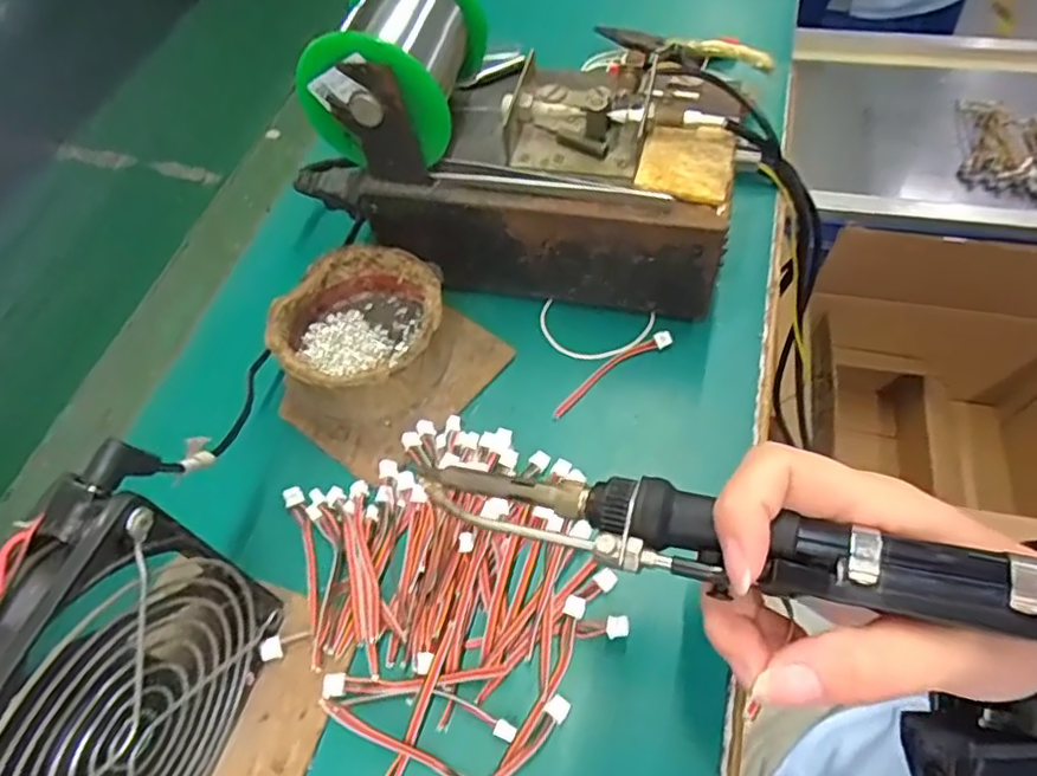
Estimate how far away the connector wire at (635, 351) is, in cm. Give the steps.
Edges: (554, 411), (670, 333)
Real size ≈ 7.1 cm
Size in pixels = √((670 - 554)² + (411 - 333)²) = 140 px
Focal length ≈ 680 px
Distance = focal length × real size / size in pixels = 680 × 7.1 / 140 = 34.5 cm
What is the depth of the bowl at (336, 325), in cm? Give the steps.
Edges: (267, 315), (442, 315)
Real size ≈ 8.8 cm
Size in pixels = 442 - 267 = 175 px
Distance = focal length × real size / size in pixels = 680 × 8.8 / 175 = 34.2 cm
